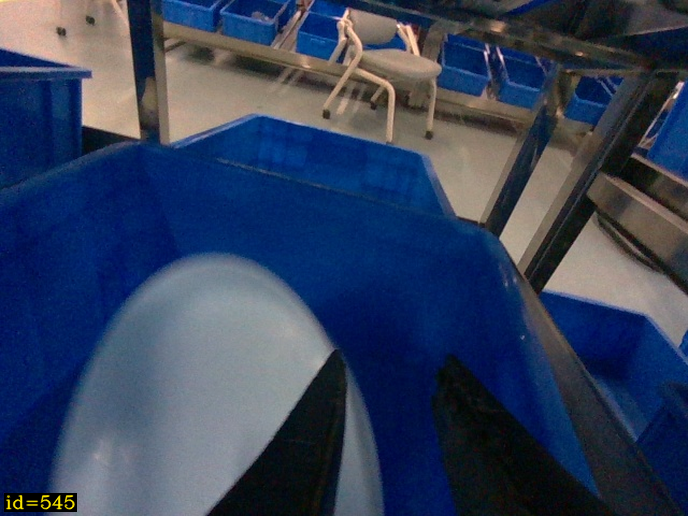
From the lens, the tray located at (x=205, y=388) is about 19.4 cm away.
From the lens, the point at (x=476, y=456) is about 7.4 cm away.
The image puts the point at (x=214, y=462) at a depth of 18.9 cm.
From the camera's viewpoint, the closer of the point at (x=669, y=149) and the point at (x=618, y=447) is the point at (x=618, y=447).
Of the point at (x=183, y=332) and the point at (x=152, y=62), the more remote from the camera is the point at (x=152, y=62).
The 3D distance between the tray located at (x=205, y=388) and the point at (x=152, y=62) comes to 69.1 cm.
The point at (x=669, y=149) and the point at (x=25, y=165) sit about 106.7 cm from each other.
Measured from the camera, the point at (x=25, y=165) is 69.6 cm away.
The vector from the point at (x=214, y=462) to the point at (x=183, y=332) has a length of 6.0 cm.
